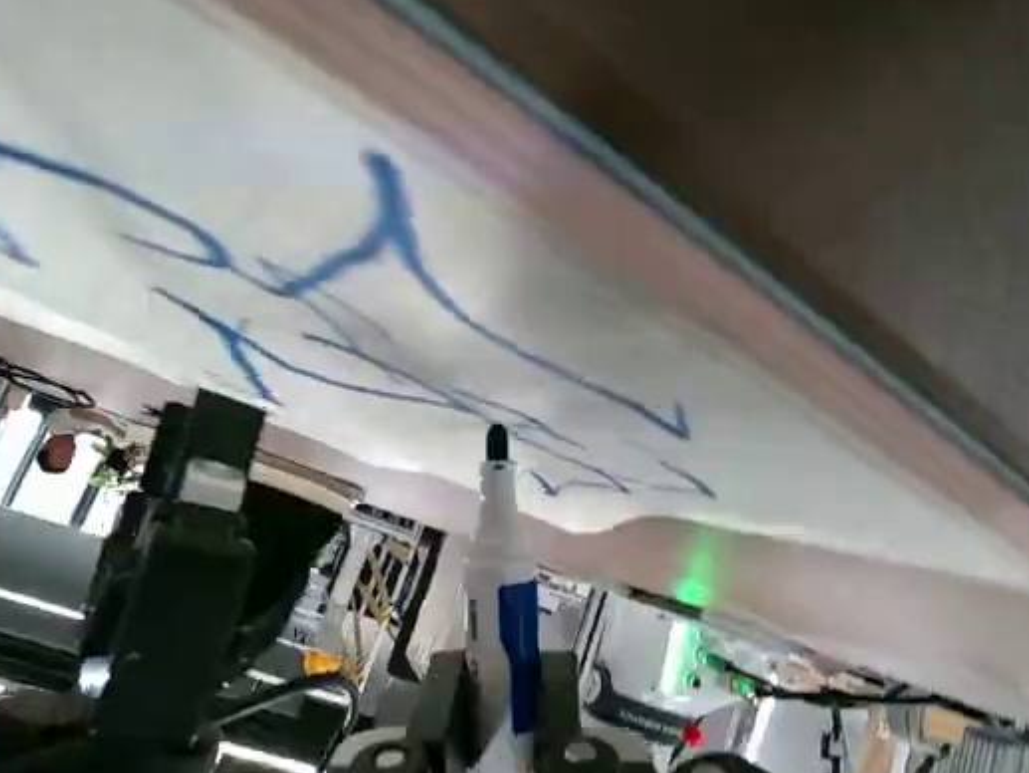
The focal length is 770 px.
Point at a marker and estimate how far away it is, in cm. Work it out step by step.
Location: (502, 618)
Edge pixels: (466, 656), (538, 654)
Apparent size = √((538 - 466)² + (656 - 654)²) = 72 px
True size ≈ 1.3 cm
Distance from the camera = focal length · true size / apparent size = 770 · 1.3 / 72 = 13.9 cm
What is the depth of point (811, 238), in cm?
6.3
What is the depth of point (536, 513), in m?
0.240
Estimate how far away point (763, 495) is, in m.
0.126
